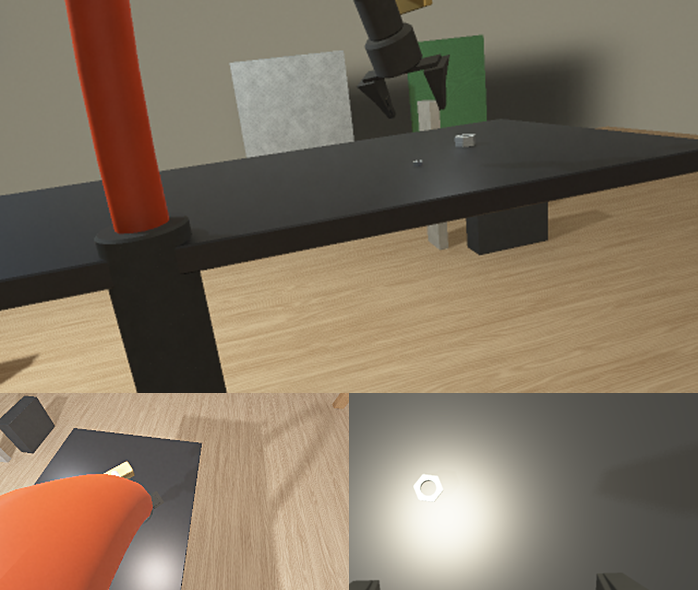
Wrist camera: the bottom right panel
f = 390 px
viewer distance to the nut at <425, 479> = 199 mm.
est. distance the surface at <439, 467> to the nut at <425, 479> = 12 mm.
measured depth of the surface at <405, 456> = 205 mm.
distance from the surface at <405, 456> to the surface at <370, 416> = 29 mm.
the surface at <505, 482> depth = 214 mm.
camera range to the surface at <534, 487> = 217 mm.
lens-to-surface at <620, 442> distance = 228 mm.
